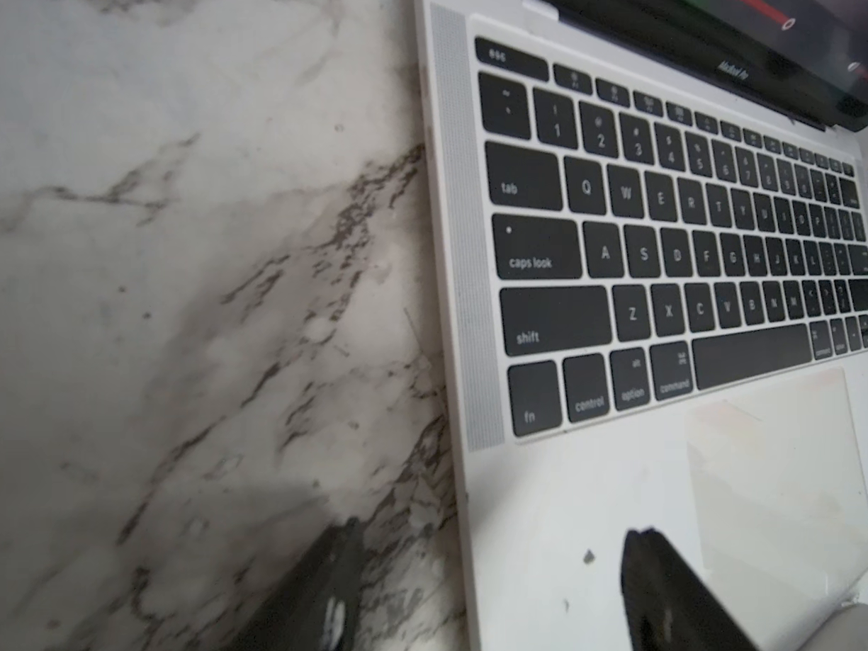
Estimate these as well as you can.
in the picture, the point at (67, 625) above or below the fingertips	Below.
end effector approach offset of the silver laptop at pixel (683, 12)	0.12 m.
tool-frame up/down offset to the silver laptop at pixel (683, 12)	0.09 m up.
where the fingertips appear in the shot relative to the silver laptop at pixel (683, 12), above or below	Below.
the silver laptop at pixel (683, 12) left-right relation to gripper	Right.
